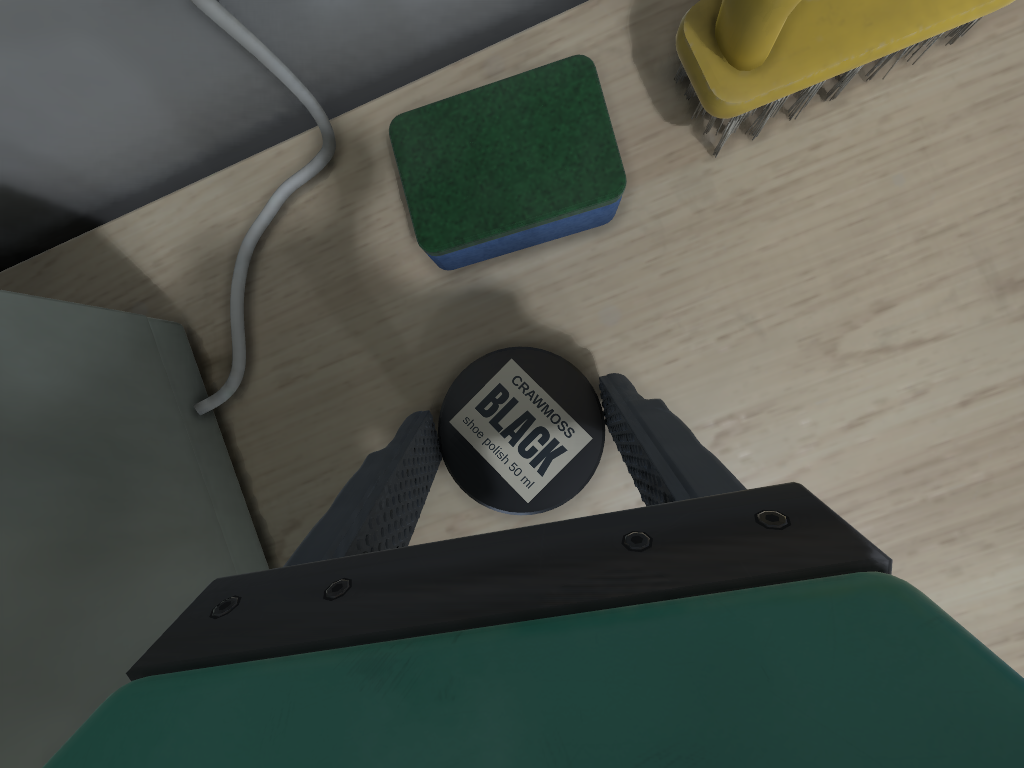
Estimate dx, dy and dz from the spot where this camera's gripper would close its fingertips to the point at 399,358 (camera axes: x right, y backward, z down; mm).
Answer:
(-62, -28, -29)

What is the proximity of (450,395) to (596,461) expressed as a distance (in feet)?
0.232

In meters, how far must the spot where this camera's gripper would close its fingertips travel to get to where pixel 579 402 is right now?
0.029

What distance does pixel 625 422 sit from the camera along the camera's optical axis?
0.433ft

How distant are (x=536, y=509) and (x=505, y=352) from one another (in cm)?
7.0

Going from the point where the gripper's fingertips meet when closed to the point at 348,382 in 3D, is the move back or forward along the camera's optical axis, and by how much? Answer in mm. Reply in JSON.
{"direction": "forward", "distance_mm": 30}

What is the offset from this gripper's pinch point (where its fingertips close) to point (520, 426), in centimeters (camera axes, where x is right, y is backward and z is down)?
(0.1, 0.6, 0.4)

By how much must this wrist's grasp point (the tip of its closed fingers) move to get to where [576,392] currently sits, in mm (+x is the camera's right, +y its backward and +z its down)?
(25, 7, -11)

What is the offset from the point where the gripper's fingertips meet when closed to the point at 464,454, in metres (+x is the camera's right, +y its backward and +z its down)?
(-0.024, 0.004, 0.016)

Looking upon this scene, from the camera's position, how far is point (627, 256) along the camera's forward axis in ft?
0.665

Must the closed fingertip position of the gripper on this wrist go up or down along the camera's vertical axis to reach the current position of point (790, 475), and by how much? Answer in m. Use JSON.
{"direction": "down", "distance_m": 0.029}

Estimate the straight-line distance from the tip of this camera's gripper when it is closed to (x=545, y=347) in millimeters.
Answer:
42

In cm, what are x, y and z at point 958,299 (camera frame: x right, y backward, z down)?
(20.8, -18.9, -3.9)

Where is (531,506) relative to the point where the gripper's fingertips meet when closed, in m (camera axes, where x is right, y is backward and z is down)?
(0.006, 0.008, 0.038)

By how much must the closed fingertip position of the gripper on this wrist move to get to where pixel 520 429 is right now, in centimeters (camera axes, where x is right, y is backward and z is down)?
(0.1, 0.6, 0.5)

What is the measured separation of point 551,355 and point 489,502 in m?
0.070

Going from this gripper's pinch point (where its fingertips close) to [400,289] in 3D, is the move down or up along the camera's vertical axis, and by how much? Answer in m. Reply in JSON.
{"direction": "up", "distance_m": 0.065}

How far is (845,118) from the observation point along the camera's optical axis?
7.64 inches

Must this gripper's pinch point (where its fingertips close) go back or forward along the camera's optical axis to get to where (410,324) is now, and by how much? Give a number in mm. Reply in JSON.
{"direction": "forward", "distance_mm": 28}

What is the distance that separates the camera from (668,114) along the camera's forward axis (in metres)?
0.201
